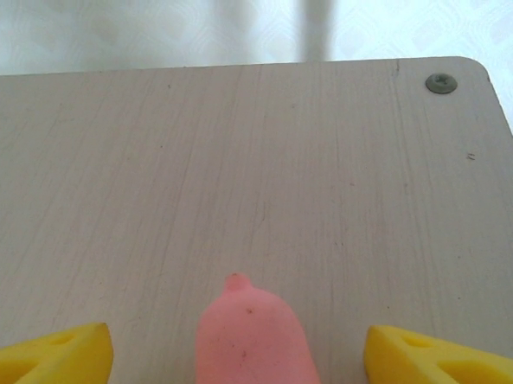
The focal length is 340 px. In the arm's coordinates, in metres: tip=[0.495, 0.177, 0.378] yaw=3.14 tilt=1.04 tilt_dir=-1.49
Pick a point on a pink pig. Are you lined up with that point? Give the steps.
Pink pig: at (256, 369)
Where the gripper would land if lowered vertically: (238, 341)
Offset right in the image ~ 0.006 m
Offset up in the image ~ -0.010 m
Image right, in the arm's axes = (cos(yaw), sin(yaw)) = (cos(3.14), sin(3.14)) = (-1.000, 0.002)
Image up, in the arm's axes = (-sin(yaw), cos(yaw)) = (-0.002, -1.000)
Move = offset right * image right + offset up * image up = 0.006 * (-1.000, 0.002) + (-0.010) * (-0.002, -1.000) = (-0.006, 0.010) m
New position = tip + move = (0.495, 0.177) + (-0.006, 0.010) = (0.489, 0.187) m
Distance to move = sqrt((-0.006)**2 + 0.010**2) = 0.012 m
Lined up (within 0.02 m)? 0.012 < 0.02, so yes
